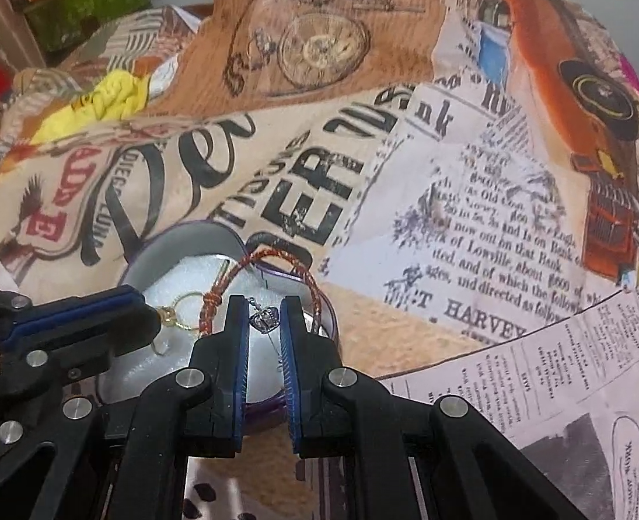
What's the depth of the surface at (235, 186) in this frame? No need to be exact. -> About 9 in
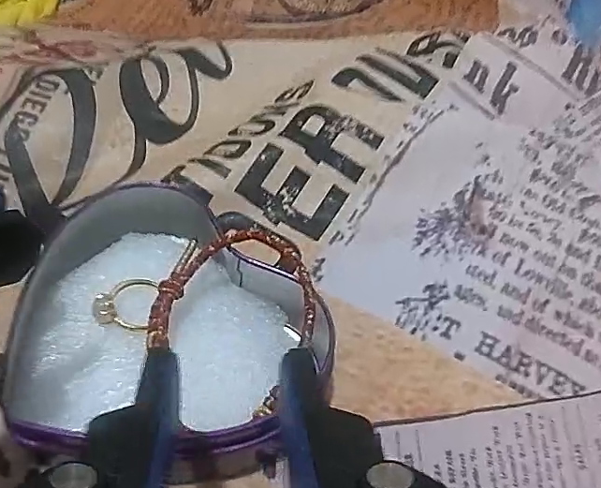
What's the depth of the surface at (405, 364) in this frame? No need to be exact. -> About 8 in
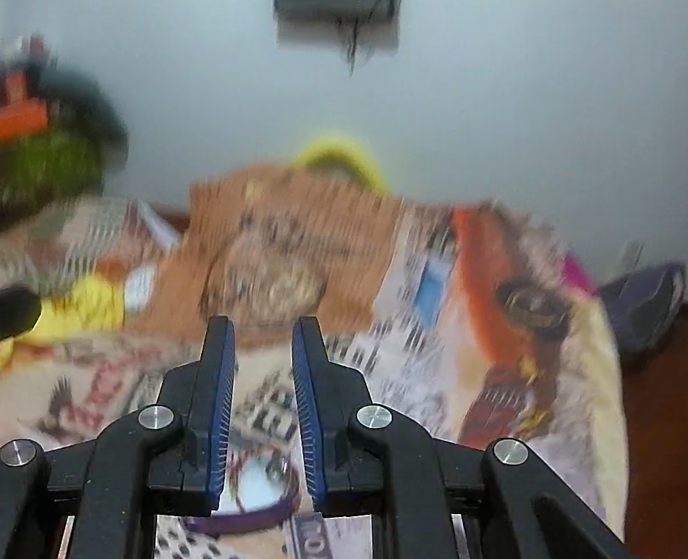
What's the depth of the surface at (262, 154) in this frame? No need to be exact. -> About 62 in
